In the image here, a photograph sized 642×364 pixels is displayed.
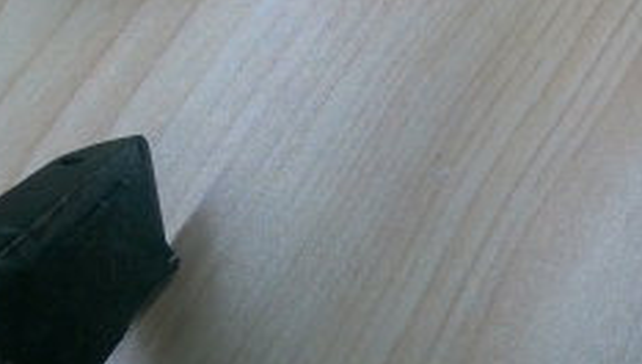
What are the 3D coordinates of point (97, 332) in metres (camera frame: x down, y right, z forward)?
(0.017, -0.025, 0.074)

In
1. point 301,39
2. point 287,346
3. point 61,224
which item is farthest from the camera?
point 301,39

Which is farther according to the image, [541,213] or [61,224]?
[541,213]

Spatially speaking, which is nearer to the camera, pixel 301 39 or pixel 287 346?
pixel 287 346

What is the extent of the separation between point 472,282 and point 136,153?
0.171 ft

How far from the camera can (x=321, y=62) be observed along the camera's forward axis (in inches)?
4.33

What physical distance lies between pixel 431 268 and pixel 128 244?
4.4cm

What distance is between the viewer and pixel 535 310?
3.46 inches

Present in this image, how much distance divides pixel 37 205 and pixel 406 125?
57mm

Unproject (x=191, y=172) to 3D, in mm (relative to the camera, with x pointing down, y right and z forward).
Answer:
(-2, -21, 105)

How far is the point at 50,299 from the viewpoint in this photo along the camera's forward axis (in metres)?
0.066

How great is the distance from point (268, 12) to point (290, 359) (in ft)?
0.210

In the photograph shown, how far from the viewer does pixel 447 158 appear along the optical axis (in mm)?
99

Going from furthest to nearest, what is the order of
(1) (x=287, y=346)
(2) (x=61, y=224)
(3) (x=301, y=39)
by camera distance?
(3) (x=301, y=39), (1) (x=287, y=346), (2) (x=61, y=224)

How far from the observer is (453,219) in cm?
9.5

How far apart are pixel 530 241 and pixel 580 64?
3.5cm

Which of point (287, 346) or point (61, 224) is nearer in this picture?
point (61, 224)

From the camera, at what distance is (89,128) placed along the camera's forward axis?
111 millimetres

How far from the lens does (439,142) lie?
0.101 meters

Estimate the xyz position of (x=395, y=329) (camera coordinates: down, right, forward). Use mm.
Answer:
(22, 11, 90)

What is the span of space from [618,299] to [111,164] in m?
0.075

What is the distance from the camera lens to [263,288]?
0.095m

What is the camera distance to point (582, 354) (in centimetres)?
8.4
